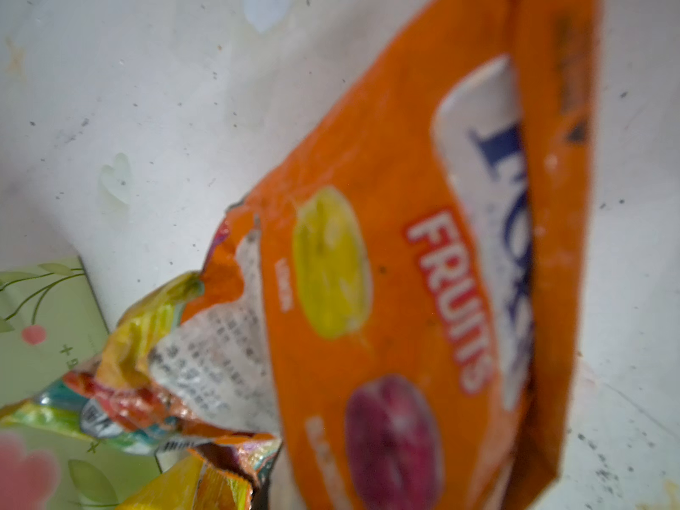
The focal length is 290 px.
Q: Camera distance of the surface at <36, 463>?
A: Roughly 6.4 inches.
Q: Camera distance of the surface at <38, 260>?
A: Roughly 10.1 inches.
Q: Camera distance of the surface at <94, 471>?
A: Roughly 7.4 inches.
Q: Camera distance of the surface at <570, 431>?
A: Roughly 5.3 inches.
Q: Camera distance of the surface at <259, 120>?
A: Roughly 6.6 inches.
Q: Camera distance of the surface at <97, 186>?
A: Roughly 8.6 inches.
